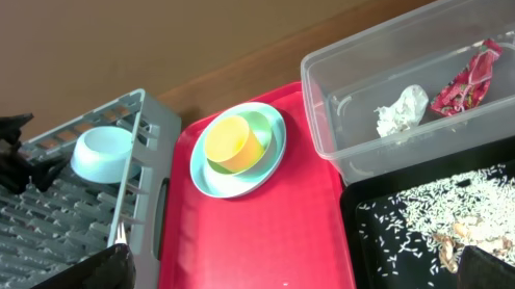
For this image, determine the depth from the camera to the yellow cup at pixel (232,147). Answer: The yellow cup at pixel (232,147) sits about 47.3 cm away.
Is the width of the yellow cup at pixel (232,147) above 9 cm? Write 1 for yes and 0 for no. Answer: 0
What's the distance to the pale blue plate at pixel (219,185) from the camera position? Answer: Roughly 55.6 cm.
